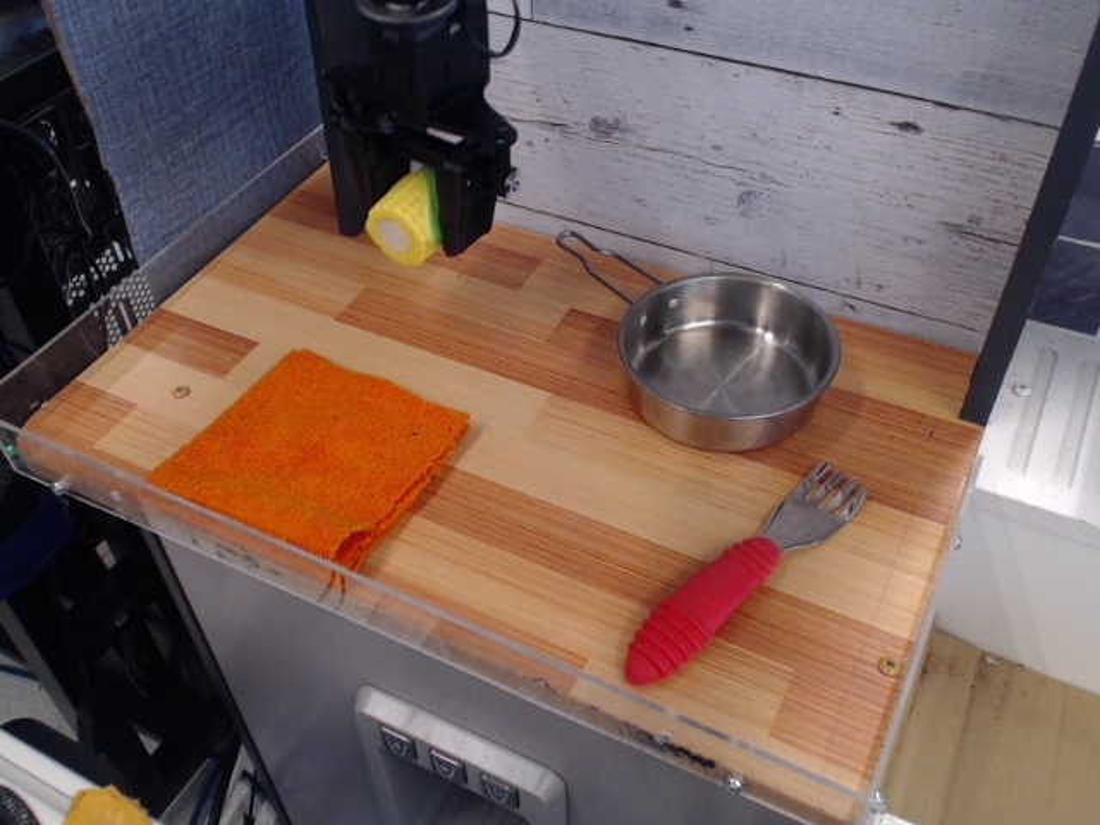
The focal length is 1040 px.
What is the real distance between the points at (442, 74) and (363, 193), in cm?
7.9
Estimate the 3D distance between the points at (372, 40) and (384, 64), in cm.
1.0
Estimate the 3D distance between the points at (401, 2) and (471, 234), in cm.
11.0
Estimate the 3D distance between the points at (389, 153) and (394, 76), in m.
0.06
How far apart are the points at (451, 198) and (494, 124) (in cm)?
3.8
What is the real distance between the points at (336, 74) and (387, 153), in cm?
4.3
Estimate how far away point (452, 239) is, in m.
0.47
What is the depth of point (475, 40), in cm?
44.0
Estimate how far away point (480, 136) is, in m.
0.43
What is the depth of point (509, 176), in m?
0.44
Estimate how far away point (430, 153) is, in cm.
45.6
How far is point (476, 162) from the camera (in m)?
0.44
